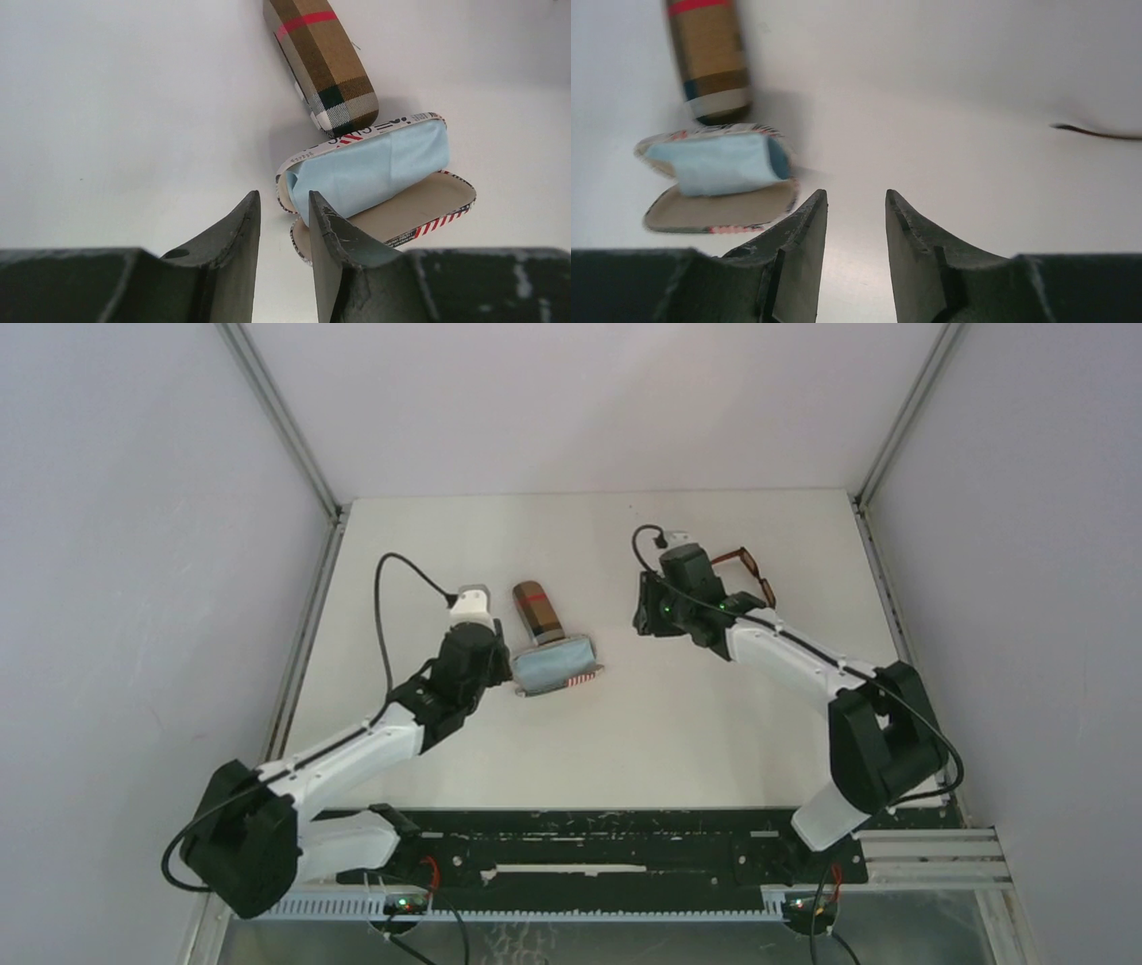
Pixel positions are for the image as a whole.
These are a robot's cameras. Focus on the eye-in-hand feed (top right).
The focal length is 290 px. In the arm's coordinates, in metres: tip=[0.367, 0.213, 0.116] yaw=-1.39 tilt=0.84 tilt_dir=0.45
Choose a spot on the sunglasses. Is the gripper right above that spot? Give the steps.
Sunglasses: at (1067, 127)
Going straight down, the gripper lands at: (891, 170)
Gap right in the image: about 0.134 m
Gap up in the image: about 0.038 m
Image right, in the arm's axes = (cos(yaw), sin(yaw)) = (cos(-1.39), sin(-1.39)) = (0.180, -0.984)
Image up, in the arm's axes = (-sin(yaw), cos(yaw)) = (0.984, 0.180)
Move = gap right * image right + gap up * image up = 0.134 * (0.180, -0.984) + 0.038 * (0.984, 0.180) = (0.062, -0.125) m
Goal = tip + move = (0.367, 0.213) + (0.062, -0.125) = (0.429, 0.088) m
Length of the move = sqrt(0.062^2 + (-0.125)^2) = 0.140 m
Lined up (within 0.02 m)? 0.140 >= 0.02, so no
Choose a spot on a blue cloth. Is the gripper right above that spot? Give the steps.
Blue cloth: at (722, 165)
Going straight down, the gripper lands at: (891, 170)
Gap right in the image: about -0.153 m
Gap up in the image: about 0.004 m
Image right, in the arm's axes = (cos(yaw), sin(yaw)) = (cos(-1.39), sin(-1.39)) = (0.180, -0.984)
Image up, in the arm's axes = (-sin(yaw), cos(yaw)) = (0.984, 0.180)
Move = gap right * image right + gap up * image up = -0.153 * (0.180, -0.984) + 0.004 * (0.984, 0.180) = (-0.024, 0.151) m
Goal = tip + move = (0.367, 0.213) + (-0.024, 0.151) = (0.343, 0.364) m
Length of the move = sqrt((-0.024)^2 + 0.151^2) = 0.153 m
Lined up (within 0.02 m)? 0.153 >= 0.02, so no
